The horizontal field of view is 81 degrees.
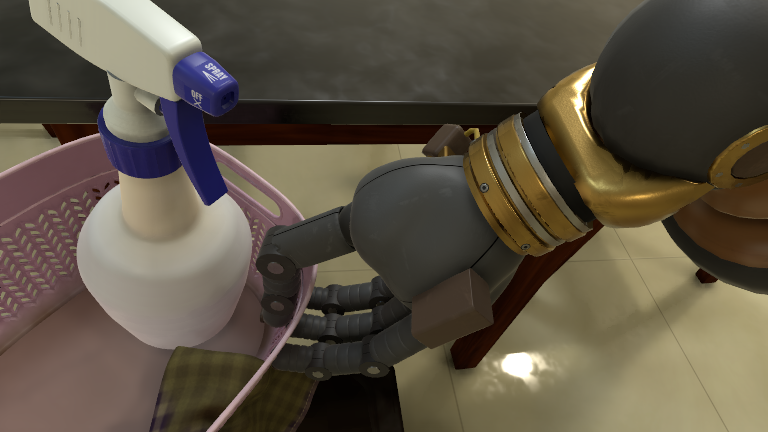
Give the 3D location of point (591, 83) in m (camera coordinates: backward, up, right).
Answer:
(-0.179, 0.053, 0.082)

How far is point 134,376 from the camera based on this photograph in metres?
0.298

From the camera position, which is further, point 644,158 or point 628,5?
point 628,5

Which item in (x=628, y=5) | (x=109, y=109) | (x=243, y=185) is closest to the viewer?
(x=109, y=109)

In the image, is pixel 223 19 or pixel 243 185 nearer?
pixel 223 19

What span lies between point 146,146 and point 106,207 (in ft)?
0.270

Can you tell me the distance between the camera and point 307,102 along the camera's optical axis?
32.8cm

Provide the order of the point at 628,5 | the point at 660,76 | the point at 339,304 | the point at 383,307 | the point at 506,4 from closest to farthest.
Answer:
the point at 660,76 → the point at 383,307 → the point at 339,304 → the point at 506,4 → the point at 628,5

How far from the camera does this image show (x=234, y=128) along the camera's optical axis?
39.7 centimetres

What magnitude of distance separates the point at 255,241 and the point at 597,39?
0.388 meters

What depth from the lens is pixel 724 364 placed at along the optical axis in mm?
1109

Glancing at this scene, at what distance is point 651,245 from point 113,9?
147.9 centimetres

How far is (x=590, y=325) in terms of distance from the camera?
1.124 metres

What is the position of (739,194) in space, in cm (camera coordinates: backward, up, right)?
(-18.8, 0.9, 14.7)

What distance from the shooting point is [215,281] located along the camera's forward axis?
25.0 cm

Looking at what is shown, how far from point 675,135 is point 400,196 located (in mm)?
100

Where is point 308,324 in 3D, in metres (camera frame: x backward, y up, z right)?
(-0.279, -0.067, -0.047)

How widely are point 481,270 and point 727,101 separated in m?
0.101

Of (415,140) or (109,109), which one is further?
(415,140)

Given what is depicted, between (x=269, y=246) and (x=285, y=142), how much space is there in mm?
210

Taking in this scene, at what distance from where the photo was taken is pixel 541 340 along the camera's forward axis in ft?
3.535

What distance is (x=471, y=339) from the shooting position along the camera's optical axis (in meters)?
0.902

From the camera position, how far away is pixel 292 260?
23.0cm
